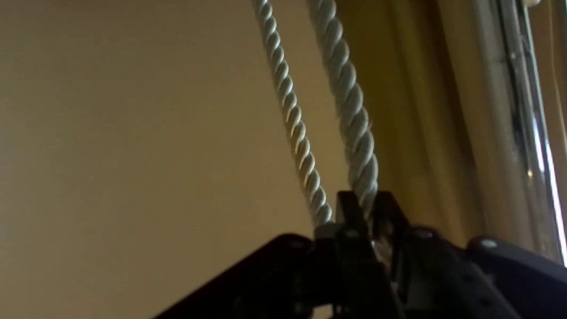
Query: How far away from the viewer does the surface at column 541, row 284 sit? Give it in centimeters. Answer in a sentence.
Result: The depth of the surface at column 541, row 284 is 10.1 centimeters.
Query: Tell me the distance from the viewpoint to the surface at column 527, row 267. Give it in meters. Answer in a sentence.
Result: The distance from the camera to the surface at column 527, row 267 is 0.106 meters.
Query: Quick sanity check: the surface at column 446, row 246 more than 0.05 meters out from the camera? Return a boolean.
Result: True
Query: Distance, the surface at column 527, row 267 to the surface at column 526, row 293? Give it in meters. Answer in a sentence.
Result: The distance of the surface at column 527, row 267 from the surface at column 526, row 293 is about 0.007 meters.
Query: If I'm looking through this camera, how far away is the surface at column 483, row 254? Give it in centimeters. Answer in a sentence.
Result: In camera coordinates, the surface at column 483, row 254 has a depth of 11.4 centimeters.
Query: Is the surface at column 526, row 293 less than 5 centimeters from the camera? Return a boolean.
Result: False
